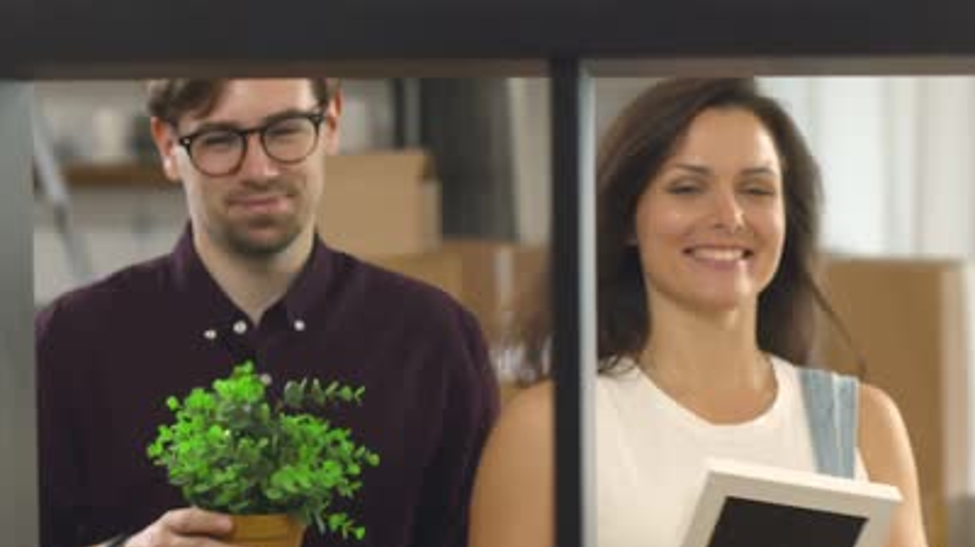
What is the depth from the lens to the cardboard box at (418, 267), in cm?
465.9
